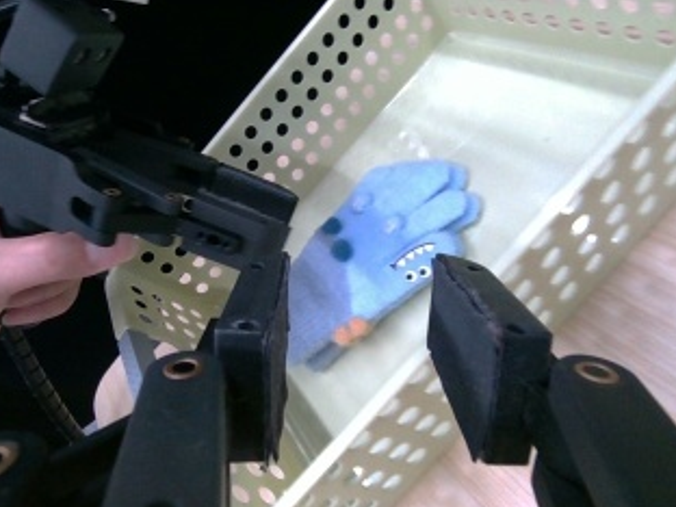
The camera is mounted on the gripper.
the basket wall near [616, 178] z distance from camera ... 16.1 centimeters
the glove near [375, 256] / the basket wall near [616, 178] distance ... 12.0 centimeters
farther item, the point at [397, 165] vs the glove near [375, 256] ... The point at [397, 165]
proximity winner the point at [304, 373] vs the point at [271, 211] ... The point at [271, 211]
